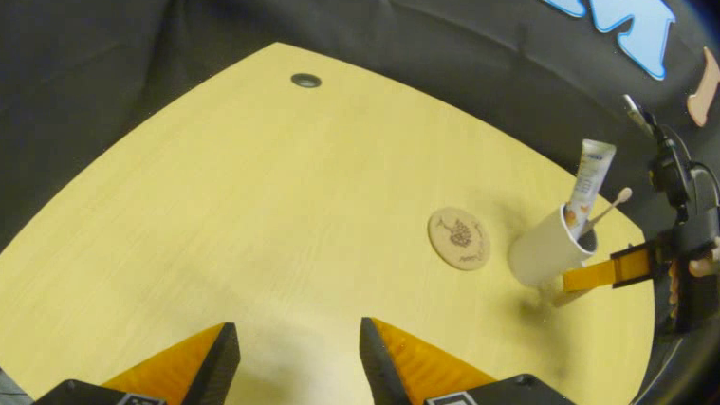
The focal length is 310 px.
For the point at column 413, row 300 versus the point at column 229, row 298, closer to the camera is the point at column 229, row 298.
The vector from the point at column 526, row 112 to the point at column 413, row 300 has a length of sixty centimetres.
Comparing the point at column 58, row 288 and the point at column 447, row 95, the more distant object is the point at column 447, row 95.
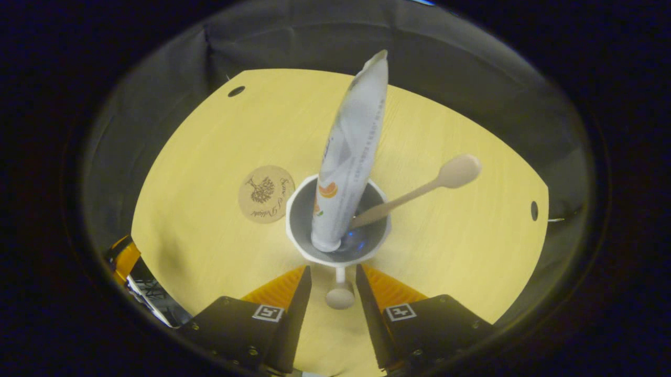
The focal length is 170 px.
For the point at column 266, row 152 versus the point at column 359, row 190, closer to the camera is the point at column 359, row 190.
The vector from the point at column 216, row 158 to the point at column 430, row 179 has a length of forty centimetres.
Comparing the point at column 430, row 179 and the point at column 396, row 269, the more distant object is the point at column 430, row 179.
